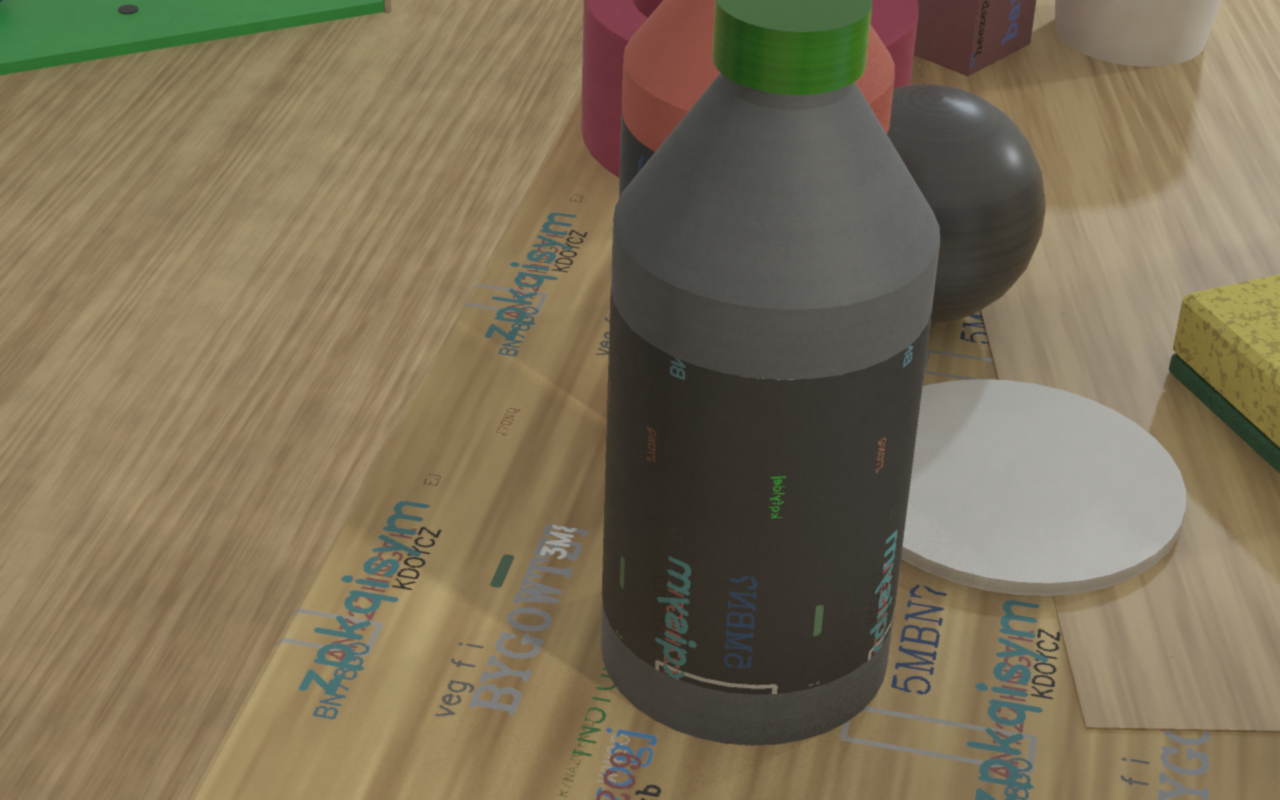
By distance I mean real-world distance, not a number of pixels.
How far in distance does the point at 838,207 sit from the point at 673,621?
0.336ft

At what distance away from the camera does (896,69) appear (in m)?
0.690

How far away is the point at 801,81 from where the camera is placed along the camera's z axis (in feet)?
1.387

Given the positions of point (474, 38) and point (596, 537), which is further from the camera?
point (474, 38)

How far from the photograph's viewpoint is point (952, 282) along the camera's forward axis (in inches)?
23.75

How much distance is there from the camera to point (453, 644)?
51.8 cm

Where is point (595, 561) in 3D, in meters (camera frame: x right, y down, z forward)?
(-0.011, 0.039, 0.545)

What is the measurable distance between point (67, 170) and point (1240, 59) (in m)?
1.663

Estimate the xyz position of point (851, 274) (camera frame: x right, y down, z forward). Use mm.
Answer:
(41, -24, 432)

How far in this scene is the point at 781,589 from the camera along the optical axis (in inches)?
18.46

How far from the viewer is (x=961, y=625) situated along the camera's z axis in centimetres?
53.0

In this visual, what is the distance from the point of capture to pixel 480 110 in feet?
7.834

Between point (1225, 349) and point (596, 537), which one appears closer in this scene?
point (596, 537)

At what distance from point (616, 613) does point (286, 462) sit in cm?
138.8

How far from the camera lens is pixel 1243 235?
686 mm

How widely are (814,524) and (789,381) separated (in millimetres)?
37

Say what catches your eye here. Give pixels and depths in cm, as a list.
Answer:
- bottle (764,389): 44.0 cm

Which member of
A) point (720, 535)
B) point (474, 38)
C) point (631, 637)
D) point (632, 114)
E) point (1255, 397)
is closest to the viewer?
point (720, 535)
